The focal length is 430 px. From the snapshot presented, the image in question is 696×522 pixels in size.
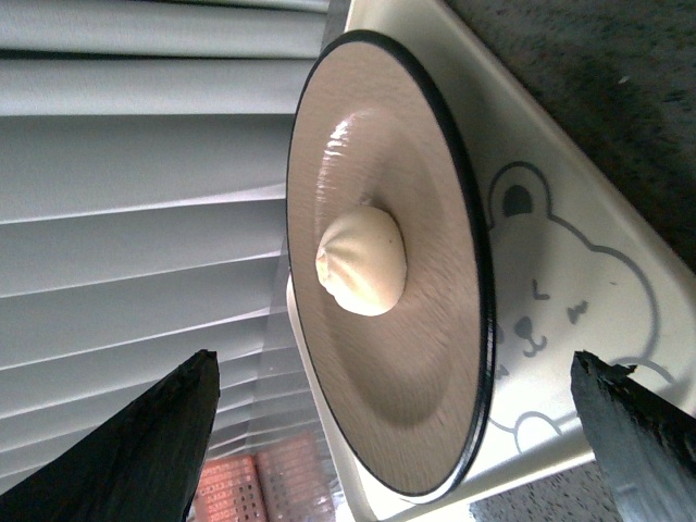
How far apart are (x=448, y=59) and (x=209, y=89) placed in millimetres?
227

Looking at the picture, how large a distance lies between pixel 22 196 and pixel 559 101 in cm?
41.5

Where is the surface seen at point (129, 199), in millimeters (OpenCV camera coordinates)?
(-202, -62, 399)

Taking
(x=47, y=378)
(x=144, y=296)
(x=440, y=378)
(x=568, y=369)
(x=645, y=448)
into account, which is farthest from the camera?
(x=47, y=378)

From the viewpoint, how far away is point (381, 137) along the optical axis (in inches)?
8.04

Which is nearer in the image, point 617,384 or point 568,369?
point 617,384

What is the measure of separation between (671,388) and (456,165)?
3.48 inches

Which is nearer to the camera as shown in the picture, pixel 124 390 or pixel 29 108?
pixel 29 108

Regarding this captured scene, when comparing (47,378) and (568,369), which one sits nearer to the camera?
(568,369)

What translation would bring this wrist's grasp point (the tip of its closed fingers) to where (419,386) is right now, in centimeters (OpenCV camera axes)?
(2.7, 3.7, 11.2)

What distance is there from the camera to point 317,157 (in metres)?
0.260

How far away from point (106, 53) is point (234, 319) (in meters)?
0.438

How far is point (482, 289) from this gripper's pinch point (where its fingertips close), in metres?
0.040

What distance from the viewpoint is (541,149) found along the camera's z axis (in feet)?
0.506

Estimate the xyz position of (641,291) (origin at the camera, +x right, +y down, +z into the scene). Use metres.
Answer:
(0.087, 0.008, 0.128)

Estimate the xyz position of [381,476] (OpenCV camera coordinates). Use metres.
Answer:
(0.017, 0.107, 0.220)

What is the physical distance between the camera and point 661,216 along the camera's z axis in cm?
12.2

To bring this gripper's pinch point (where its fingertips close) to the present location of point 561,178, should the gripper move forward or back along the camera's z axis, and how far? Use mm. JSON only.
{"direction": "forward", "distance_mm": 48}

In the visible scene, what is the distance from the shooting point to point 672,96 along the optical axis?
4.53 inches

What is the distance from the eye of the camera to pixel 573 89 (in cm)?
14.1

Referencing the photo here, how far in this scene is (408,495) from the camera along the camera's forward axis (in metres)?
0.188

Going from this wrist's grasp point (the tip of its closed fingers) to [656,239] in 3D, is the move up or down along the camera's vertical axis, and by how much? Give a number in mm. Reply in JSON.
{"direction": "up", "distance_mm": 30}

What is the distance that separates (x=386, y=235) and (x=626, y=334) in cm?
10.6

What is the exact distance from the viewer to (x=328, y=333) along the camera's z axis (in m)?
0.293

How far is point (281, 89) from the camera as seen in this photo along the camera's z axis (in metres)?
0.369

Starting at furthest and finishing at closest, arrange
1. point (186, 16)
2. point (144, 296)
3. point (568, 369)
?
point (144, 296) > point (186, 16) > point (568, 369)

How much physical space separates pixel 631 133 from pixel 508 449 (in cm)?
14.1
